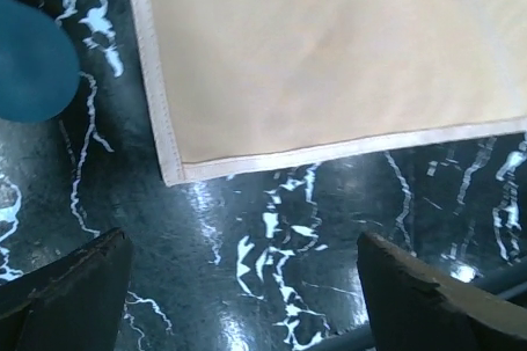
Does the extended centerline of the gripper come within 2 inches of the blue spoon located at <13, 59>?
nope
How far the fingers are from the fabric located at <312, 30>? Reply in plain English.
Distance from the claw tips to the fabric located at <312, 30> is estimated at 108 millimeters.
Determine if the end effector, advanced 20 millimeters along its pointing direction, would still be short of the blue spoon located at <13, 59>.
yep
